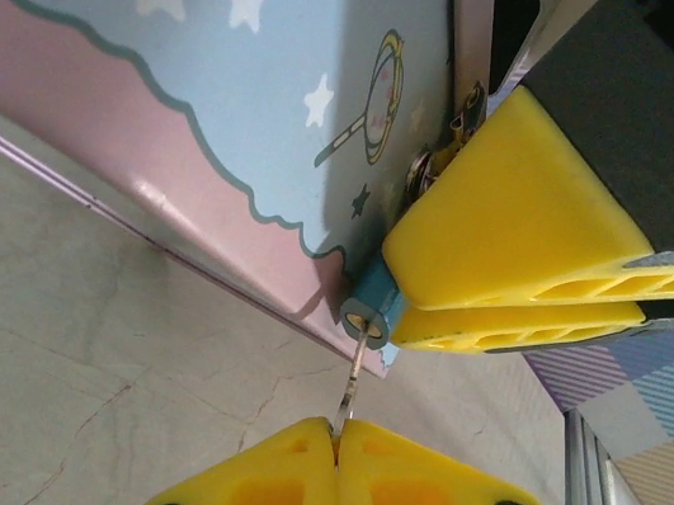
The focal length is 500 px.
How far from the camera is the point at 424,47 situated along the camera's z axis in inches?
3.49

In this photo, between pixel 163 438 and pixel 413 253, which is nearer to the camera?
pixel 413 253

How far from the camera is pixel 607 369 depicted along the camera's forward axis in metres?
0.629

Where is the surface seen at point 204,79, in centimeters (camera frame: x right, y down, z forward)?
(-1.4, -1.8, 5.3)

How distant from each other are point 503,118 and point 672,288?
0.145ft

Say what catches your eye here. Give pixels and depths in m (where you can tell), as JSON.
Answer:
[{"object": "padlock", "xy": [368, 314], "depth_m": 0.092}, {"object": "key", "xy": [348, 395]}, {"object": "tin", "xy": [253, 108], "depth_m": 0.060}]

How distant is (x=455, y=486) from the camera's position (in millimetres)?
67

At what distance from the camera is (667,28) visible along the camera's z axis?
0.088m

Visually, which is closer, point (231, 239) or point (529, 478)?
point (231, 239)

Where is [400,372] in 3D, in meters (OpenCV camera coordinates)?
(0.044, 0.083, 0.343)

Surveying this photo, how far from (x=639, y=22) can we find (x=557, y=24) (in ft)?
0.206

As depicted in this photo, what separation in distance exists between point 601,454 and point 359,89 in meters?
0.689

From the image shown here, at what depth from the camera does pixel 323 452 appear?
7.7 centimetres

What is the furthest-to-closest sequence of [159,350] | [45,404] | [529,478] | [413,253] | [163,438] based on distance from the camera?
[529,478]
[159,350]
[163,438]
[45,404]
[413,253]

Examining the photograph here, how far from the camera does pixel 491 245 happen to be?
3.18 inches

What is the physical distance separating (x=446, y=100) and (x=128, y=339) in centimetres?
14.9

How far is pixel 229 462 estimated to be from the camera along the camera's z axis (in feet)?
0.244

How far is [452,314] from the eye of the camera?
98 millimetres
